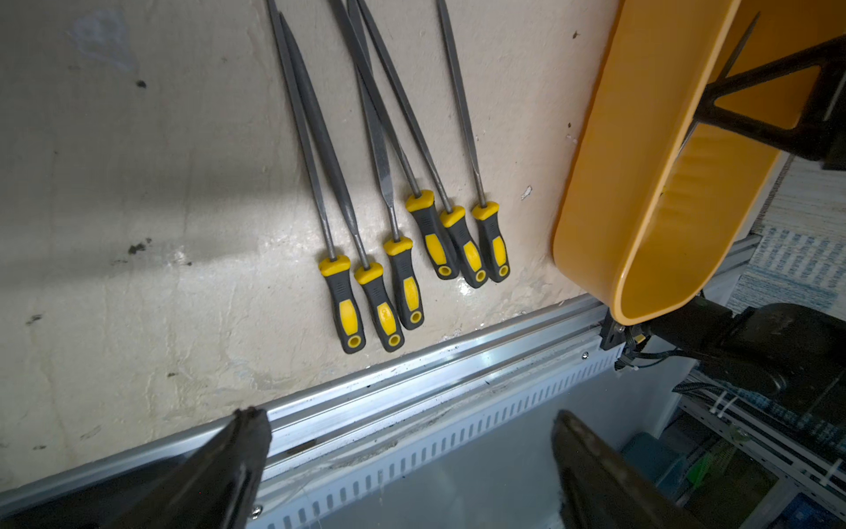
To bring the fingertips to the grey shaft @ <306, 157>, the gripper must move 4.8 cm to the left, 6.5 cm up and 7.9 cm forward.
